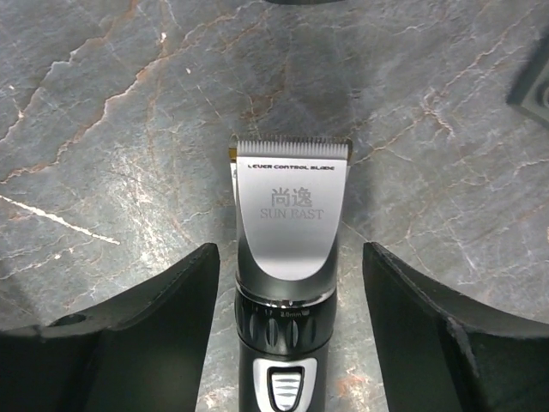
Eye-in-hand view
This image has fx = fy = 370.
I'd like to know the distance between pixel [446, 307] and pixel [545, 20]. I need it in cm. Somewhere around 13.2 cm.
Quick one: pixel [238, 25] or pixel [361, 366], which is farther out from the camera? Pixel [361, 366] is deeper.
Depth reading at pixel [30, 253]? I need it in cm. The depth is 16.5 cm.
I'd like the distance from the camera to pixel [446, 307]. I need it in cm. Its depth is about 7.9 cm.
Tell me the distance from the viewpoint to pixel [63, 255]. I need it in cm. About 16.5 cm from the camera.
